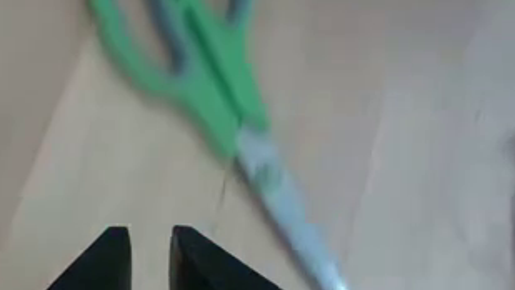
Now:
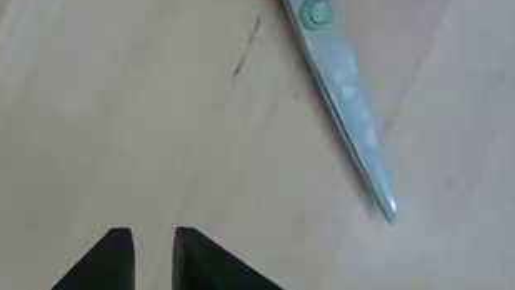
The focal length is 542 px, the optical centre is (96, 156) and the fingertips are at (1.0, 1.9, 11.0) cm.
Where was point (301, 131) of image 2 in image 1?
[272, 272]
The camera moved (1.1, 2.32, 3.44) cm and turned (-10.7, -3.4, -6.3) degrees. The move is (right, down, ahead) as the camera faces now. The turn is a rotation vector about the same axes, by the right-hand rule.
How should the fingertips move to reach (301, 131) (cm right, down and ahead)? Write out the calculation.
Match in image 1: (272, 272)
Lens distortion: small
With the camera's turn undone = (272, 272) rotated by (10.7, 3.4, 6.3) degrees = (295, 191)
Disparity in y = 191 - 131 = 60 px
Pixels from centre = 191 - 156 = 35 px
Depth = (focal length * move down - pixels from centre * move ahead) / disparity = (542 * 2.32 - 35 * 3.44) / 60 = (1257.44 - 120.4) / 60 = 1137.04 / 60 = 19.0 cm
Right of the camera = (x - centre x) * depth / focal length = (301 - 96) * 19.0 / 542 = 7.2 cm
Down from the camera = (y - centre y) * depth / focal length = (131 - 156) * 19.0 / 542 = -0.9 cm
From the fingertips = (right, down, depth) - fingertips = (7.2, -0.9, 19.0) - (1.0, 1.9, 11.0) = (6.2, -2.8, 8.0) cm
Between the fingers? no
